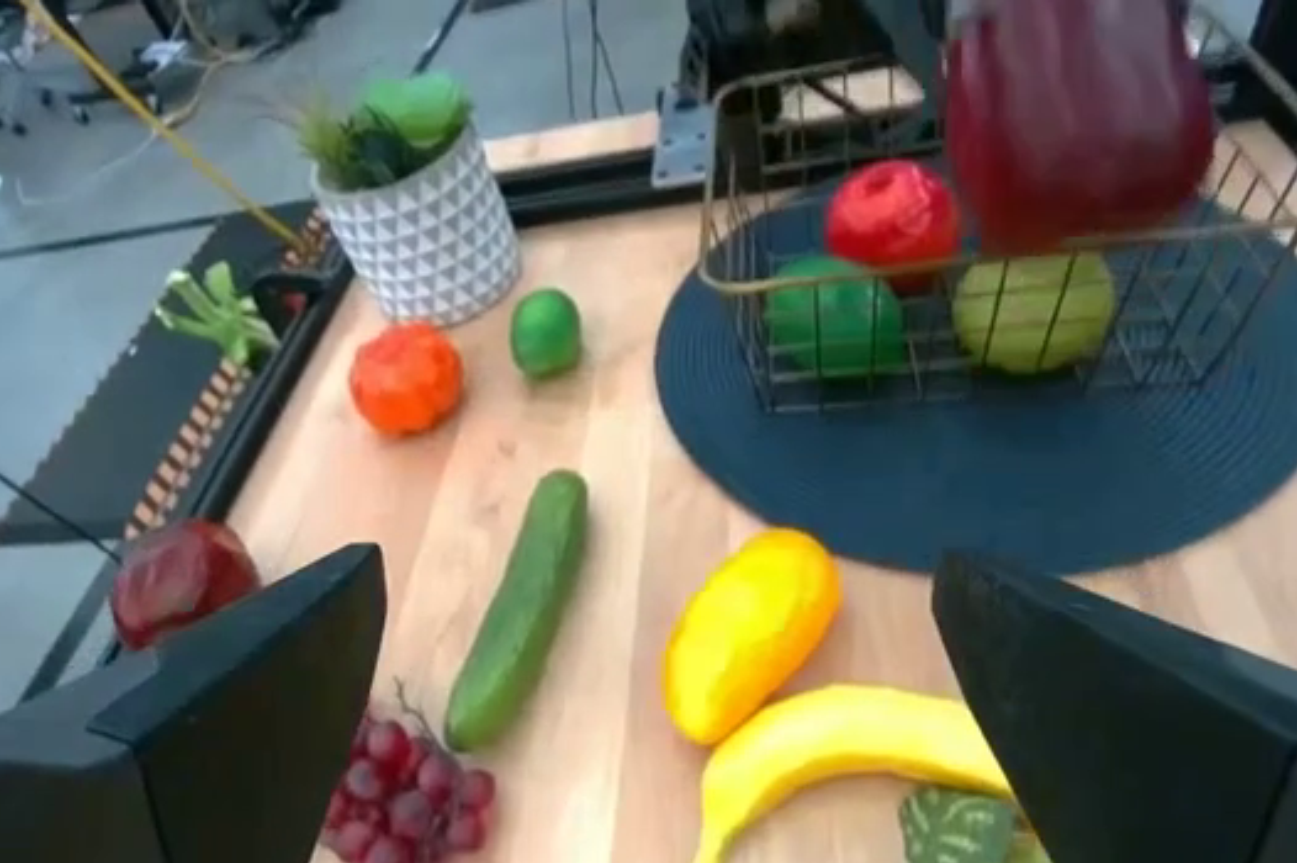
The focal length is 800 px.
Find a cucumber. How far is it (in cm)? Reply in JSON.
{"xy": [506, 657], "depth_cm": 38.7}
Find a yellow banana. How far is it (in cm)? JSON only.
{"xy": [846, 728], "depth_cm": 32.5}
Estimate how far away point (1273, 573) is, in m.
0.355
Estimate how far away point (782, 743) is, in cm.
32.8
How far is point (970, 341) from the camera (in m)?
0.438
